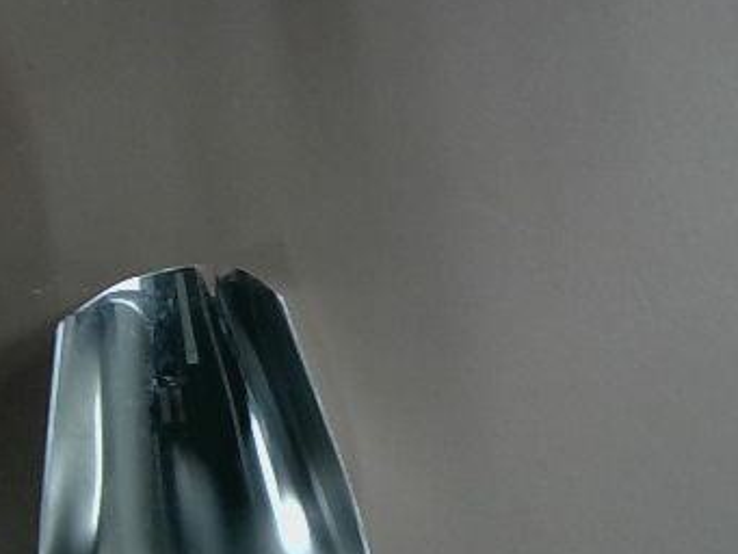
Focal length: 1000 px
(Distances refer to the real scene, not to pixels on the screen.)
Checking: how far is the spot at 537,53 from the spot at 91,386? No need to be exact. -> 18cm
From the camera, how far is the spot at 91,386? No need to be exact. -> 32cm
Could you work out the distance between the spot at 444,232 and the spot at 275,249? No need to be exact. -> 6cm
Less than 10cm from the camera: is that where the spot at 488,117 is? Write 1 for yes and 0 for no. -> 0
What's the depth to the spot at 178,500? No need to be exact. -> 32cm
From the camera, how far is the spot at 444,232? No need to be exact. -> 33cm
